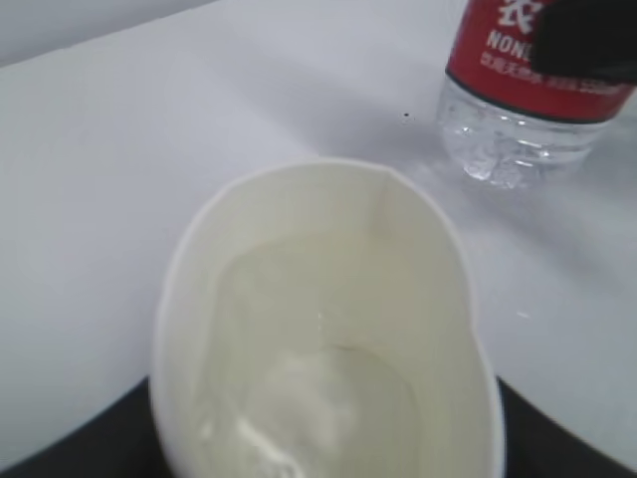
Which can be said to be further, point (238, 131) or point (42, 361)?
point (238, 131)

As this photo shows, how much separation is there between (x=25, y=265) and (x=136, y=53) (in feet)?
0.634

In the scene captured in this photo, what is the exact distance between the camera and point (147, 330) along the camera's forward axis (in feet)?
0.611

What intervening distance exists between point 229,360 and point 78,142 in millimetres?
191

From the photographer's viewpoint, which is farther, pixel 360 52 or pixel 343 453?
pixel 360 52

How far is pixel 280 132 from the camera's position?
0.285 meters

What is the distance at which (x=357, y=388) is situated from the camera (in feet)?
0.489

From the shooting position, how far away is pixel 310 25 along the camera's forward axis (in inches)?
15.44

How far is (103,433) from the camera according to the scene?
0.245ft

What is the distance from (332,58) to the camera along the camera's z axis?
1.161ft

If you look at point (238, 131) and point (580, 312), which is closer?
point (580, 312)

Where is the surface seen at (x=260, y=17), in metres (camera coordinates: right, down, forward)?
(-0.047, -0.166, 0.398)

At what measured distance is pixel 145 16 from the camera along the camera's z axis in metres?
0.406

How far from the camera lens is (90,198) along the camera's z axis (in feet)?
0.778

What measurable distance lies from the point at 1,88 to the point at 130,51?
0.085 meters

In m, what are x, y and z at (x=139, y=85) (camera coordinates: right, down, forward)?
(-0.114, -0.088, 0.314)

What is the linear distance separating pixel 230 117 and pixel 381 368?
0.194m

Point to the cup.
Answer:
[328,259]
